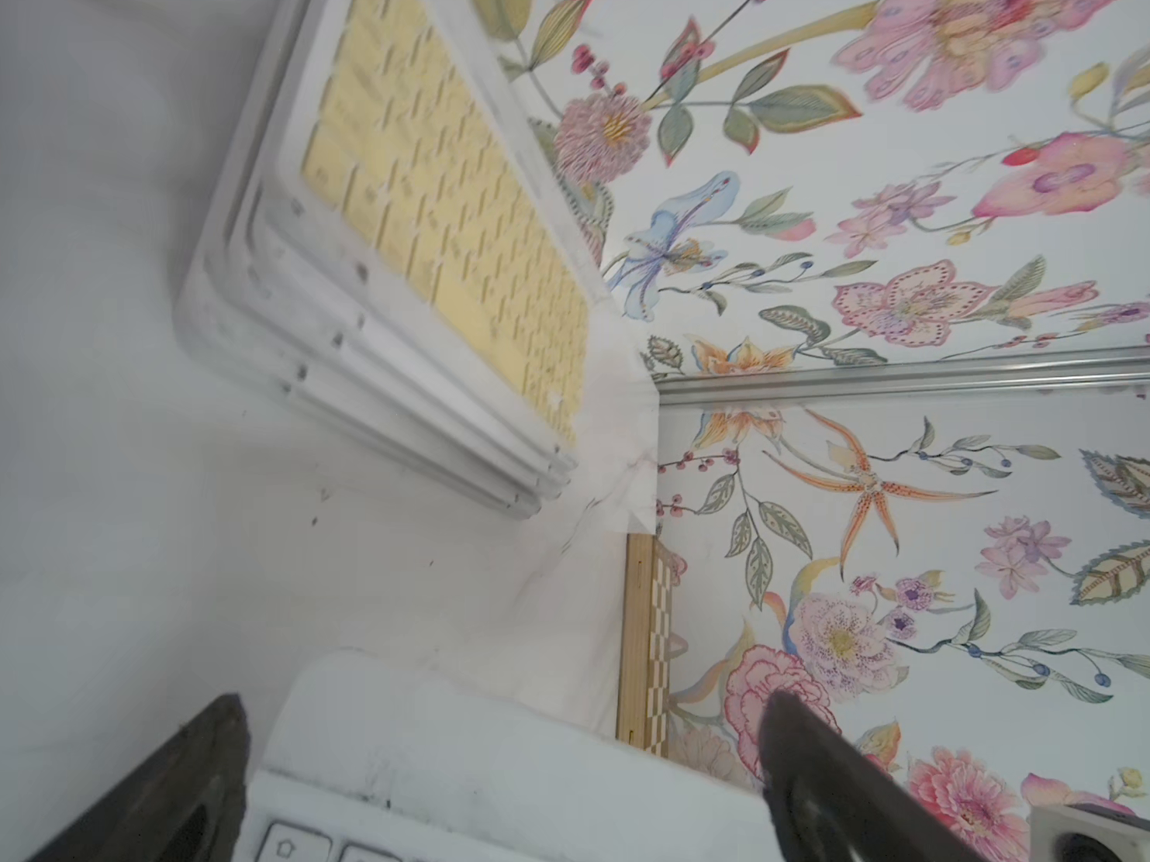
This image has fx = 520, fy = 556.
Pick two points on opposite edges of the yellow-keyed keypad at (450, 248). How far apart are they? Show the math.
True size: about 18.0 cm
Opposite edges: (339, 47), (545, 420)
Apparent size = sqrt((545 - 339)^2 + (420 - 47)^2) = 426 px
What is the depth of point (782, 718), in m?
0.09
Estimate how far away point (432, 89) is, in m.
0.20
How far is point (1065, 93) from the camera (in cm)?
37.1
